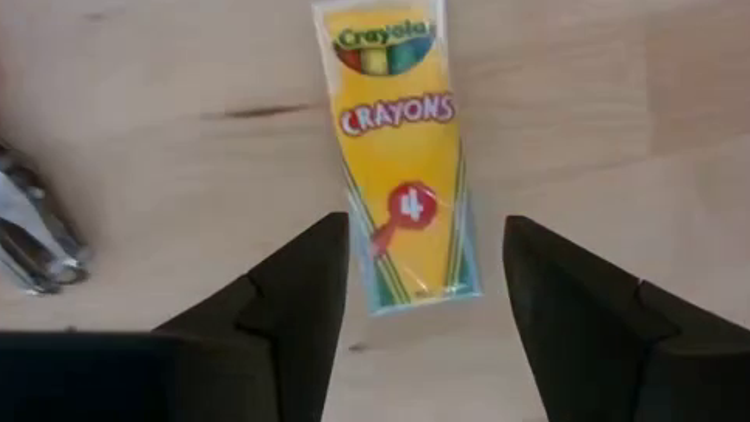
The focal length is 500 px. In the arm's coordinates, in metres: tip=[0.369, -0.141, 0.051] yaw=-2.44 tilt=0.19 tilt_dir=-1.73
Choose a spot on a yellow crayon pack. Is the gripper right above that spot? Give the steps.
Yellow crayon pack: at (397, 151)
Where the gripper would land: (394, 183)
Error right in the image ≈ 0.001 m
Error up in the image ≈ 0.010 m
Image right, in the arm's axes = (cos(yaw), sin(yaw)) = (cos(-2.44), sin(-2.44)) = (-0.764, -0.645)
Image up, in the arm's axes = (-sin(yaw), cos(yaw)) = (0.645, -0.764)
Move = error right · image right + error up · image up = 0.001 · (-0.764, -0.645) + 0.010 · (0.645, -0.764) = (0.006, -0.008) m
Goal = tip + move = (0.369, -0.141) + (0.006, -0.008) = (0.375, -0.149) m
Distance to move = √(0.006² + (-0.008)²) = 0.010 m
Lined up (within 0.02 m)? 0.010 < 0.02, so yes
